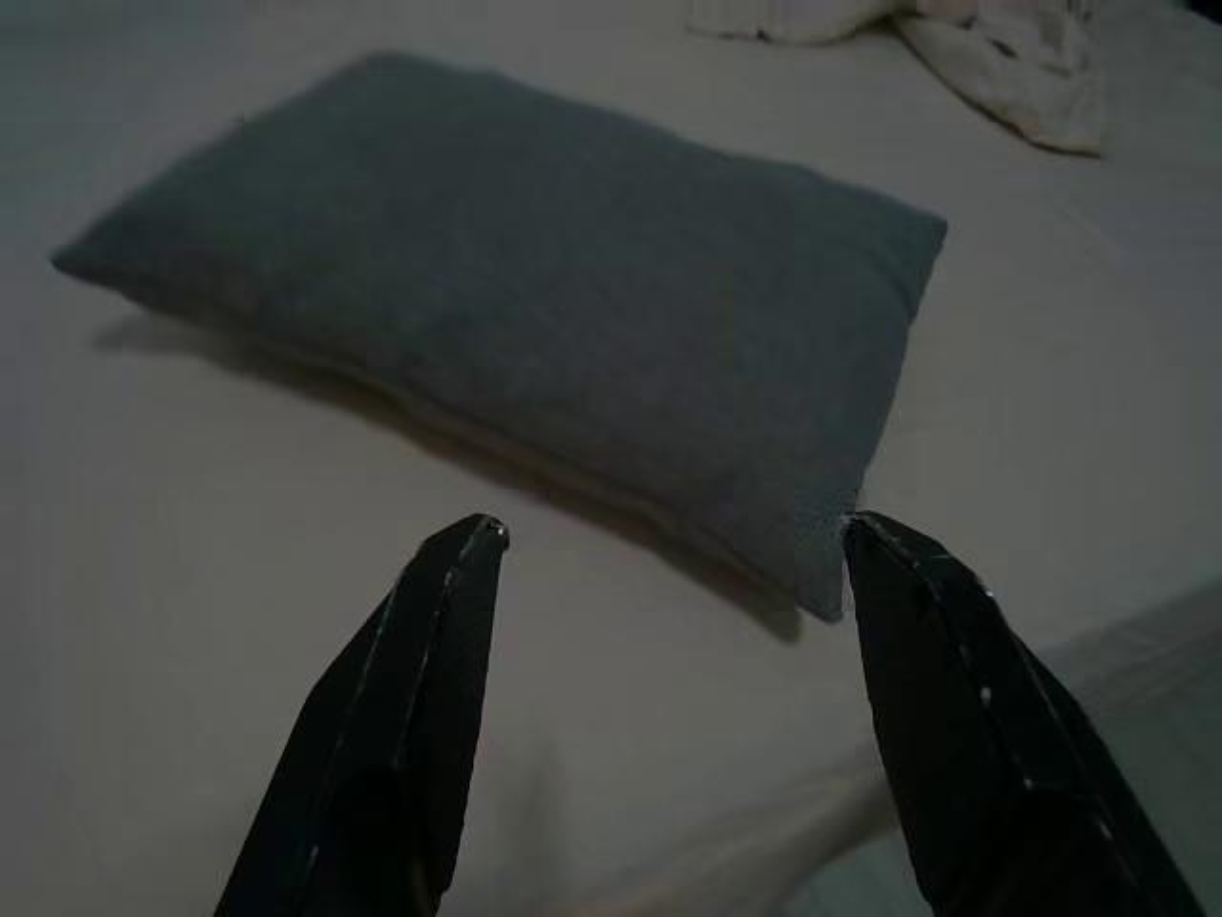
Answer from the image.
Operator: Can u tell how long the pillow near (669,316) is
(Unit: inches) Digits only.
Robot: 14.2
